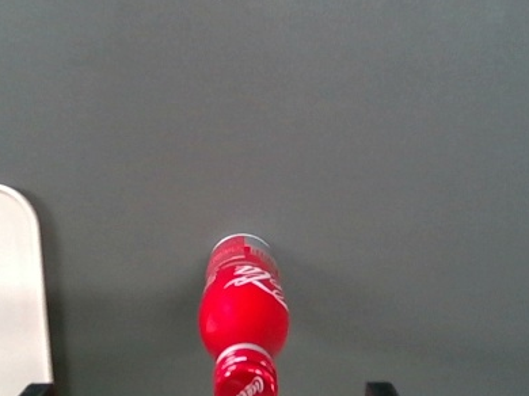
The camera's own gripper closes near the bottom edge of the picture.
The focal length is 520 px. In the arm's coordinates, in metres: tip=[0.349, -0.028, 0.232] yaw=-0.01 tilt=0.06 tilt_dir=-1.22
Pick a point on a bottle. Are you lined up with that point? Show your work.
Bottle: pixel (242, 312)
Spot straight below the gripper: (220, 224)
Gap right in the image ≈ 0.013 m
Gap up in the image ≈ -0.019 m
Image right, in the arm's axes = (cos(yaw), sin(yaw)) = (cos(-0.01), sin(-0.01)) = (1.000, -0.010)
Image up, in the arm's axes = (-sin(yaw), cos(yaw)) = (0.010, 1.000)
Move = gap right * image right + gap up * image up = 0.013 * (1.000, -0.010) + (-0.019) * (0.010, 1.000) = (0.013, -0.019) m
Target = tip + move = (0.349, -0.028) + (0.013, -0.019) = (0.362, -0.047) m
Length of the move = sqrt(0.013^2 + (-0.019)^2) = 0.023 m
Lined up (within 0.02 m)? 0.023 >= 0.02, so no
